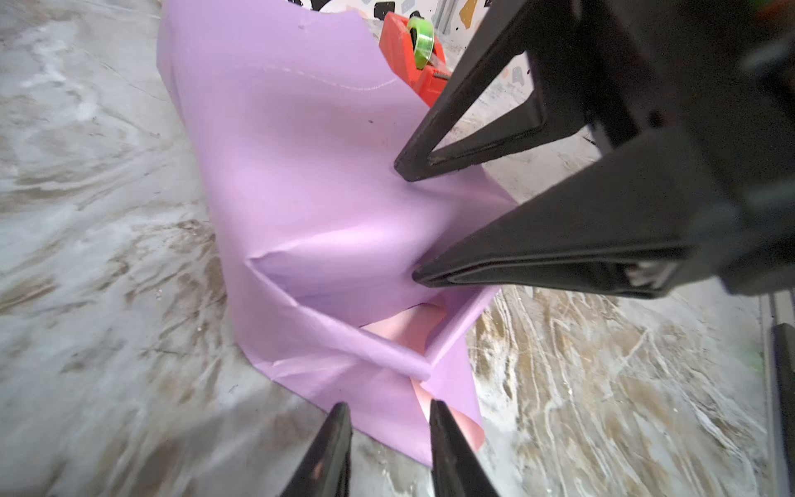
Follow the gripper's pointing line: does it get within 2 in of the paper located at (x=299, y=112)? nope
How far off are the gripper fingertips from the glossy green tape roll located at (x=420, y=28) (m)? Something like 0.349 m.
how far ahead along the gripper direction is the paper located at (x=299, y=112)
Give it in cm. Looks like 7.6 cm.
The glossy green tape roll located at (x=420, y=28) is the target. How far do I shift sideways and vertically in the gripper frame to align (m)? Move the gripper 0.036 m right and 0.165 m up.
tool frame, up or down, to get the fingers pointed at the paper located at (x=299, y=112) For pointing at the paper located at (x=299, y=112), the required vertical shift in the end effector's frame is up.
